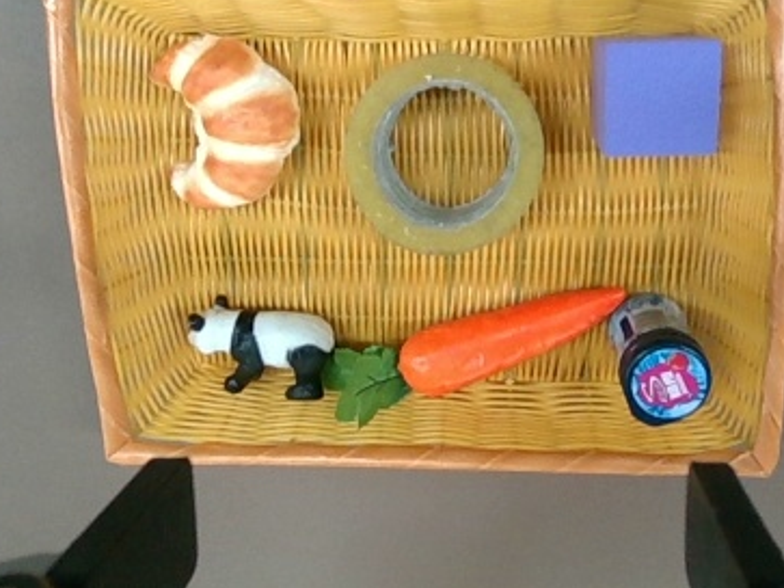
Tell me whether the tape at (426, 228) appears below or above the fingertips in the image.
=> above
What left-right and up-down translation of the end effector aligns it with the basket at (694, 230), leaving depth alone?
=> right: 13.2 cm / up: 1.0 cm
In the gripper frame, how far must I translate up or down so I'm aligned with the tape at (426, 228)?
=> up: 1.7 cm
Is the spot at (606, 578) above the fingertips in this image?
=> no
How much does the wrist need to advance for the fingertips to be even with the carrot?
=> 33.2 cm
